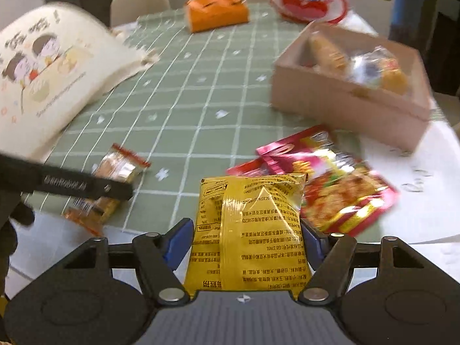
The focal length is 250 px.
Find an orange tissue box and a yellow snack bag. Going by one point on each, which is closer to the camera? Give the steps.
Orange tissue box: pixel (220, 8), depth: about 51.4 cm
Yellow snack bag: pixel (261, 244), depth: about 11.3 cm
Compare the depths: 11.3 < 51.4
Closer: yellow snack bag
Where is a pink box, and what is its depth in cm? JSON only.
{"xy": [396, 120], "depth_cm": 23.8}
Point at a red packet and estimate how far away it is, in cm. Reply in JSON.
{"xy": [345, 195], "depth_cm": 21.4}
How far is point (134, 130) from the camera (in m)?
0.311
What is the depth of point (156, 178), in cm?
25.7
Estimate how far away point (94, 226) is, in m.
0.199
